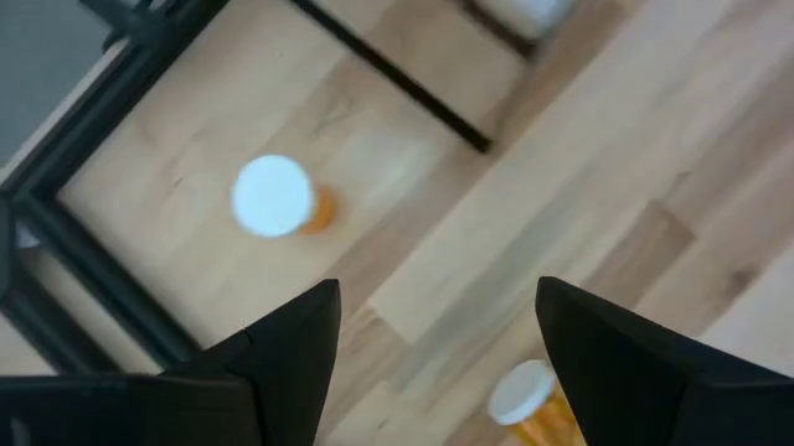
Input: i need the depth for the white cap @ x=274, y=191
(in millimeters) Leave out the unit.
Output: 225
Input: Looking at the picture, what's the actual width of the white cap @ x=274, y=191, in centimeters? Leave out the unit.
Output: 4.8
